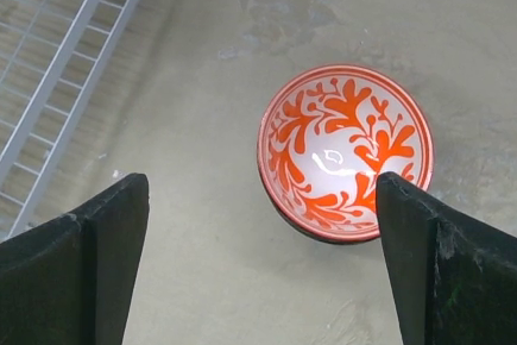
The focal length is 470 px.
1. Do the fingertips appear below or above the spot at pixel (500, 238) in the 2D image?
Above
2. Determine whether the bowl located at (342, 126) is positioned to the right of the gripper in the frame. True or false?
True
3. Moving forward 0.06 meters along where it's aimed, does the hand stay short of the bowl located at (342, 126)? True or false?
True
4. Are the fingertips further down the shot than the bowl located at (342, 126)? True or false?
True
